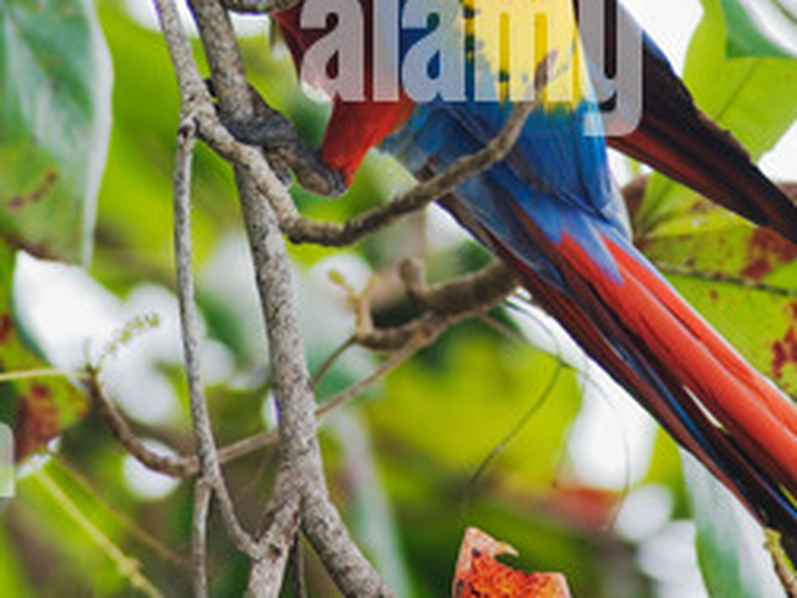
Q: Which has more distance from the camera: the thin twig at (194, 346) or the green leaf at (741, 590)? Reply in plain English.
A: The green leaf is further.
